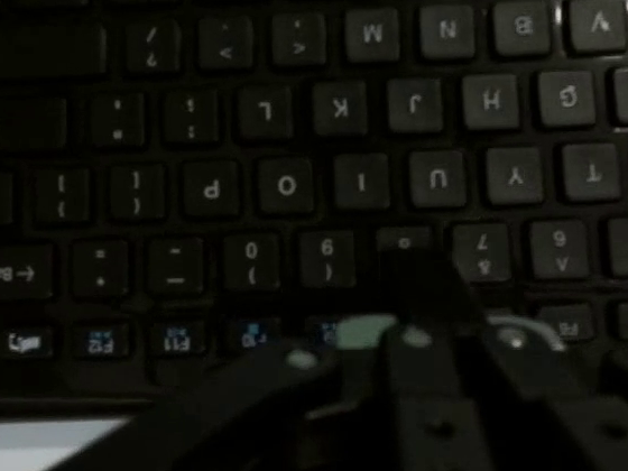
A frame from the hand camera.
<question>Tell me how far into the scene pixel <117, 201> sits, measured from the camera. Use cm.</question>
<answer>20 cm or so.</answer>
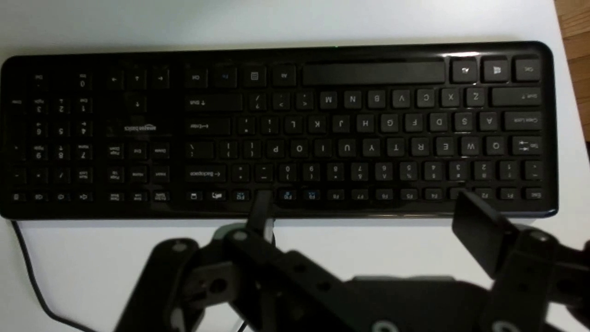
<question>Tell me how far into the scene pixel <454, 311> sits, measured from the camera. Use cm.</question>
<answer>8 cm or so.</answer>
